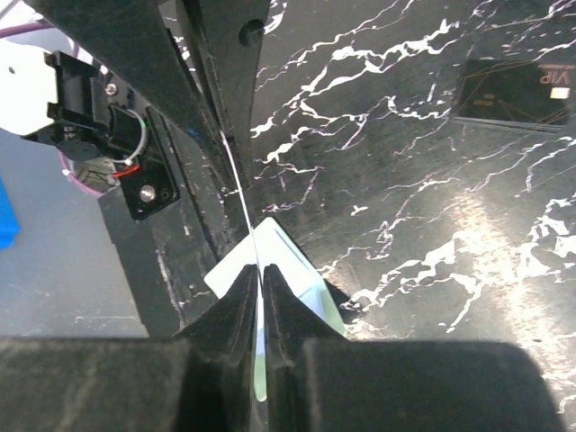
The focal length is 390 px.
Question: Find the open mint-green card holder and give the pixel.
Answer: x=291, y=265

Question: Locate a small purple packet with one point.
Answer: Not visible

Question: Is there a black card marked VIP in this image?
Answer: Yes

